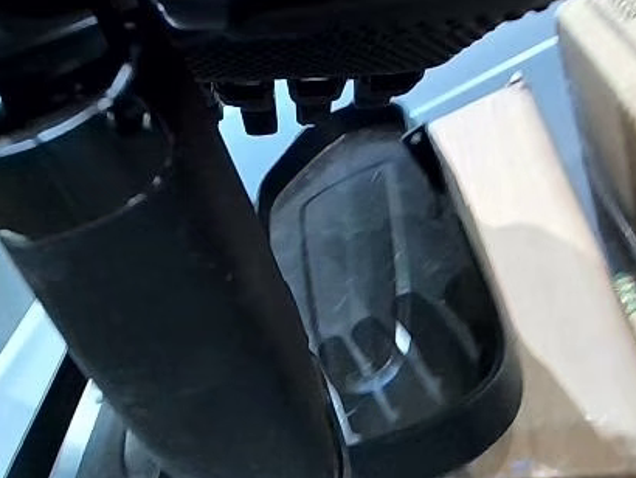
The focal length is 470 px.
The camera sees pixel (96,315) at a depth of 5.8 centimeters.
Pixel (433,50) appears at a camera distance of 6.8 centimeters.
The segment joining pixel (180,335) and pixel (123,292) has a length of 1.0 centimeters.
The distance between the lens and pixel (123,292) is 5.7 centimeters.
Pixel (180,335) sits 6.2 centimeters from the camera.
